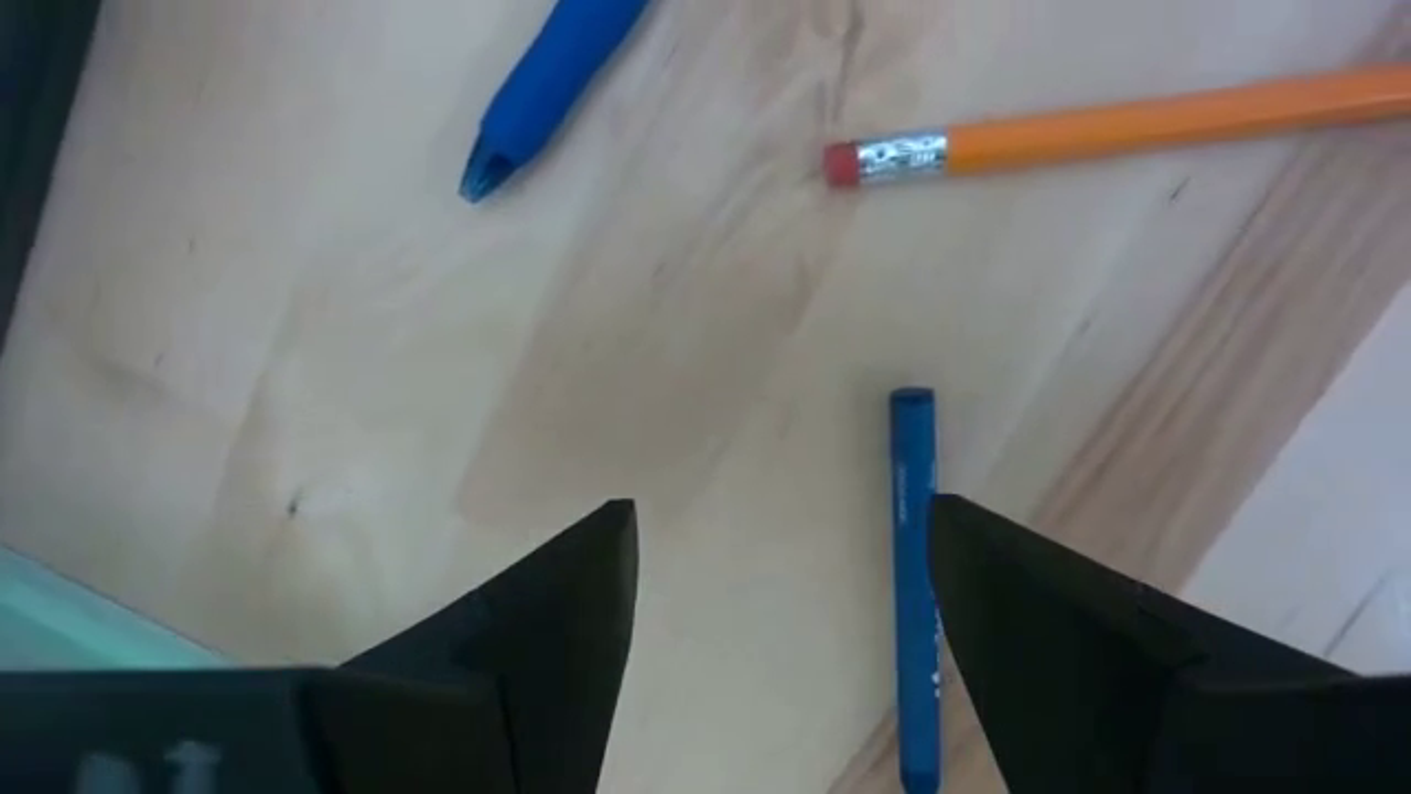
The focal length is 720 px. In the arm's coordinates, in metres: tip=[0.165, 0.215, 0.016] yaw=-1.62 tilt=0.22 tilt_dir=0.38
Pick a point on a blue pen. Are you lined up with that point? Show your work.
Blue pen: at (552, 100)
Where the gripper would land: (780, 487)
Error right in the image: about -0.038 m
Error up in the image: about 0.068 m
Image right, in the arm's axes = (cos(yaw), sin(yaw)) = (cos(-1.62), sin(-1.62)) = (-0.049, -0.999)
Image up, in the arm's axes = (-sin(yaw), cos(yaw)) = (0.999, -0.049)
Move = error right * image right + error up * image up = -0.038 * (-0.049, -0.999) + 0.068 * (0.999, -0.049) = (0.070, 0.035) m
Goal = tip + move = (0.165, 0.215) + (0.070, 0.035) = (0.235, 0.250) m
Length of the move = sqrt(0.070^2 + 0.035^2) = 0.078 m
Lined up (within 0.02 m)? 0.078 >= 0.02, so no
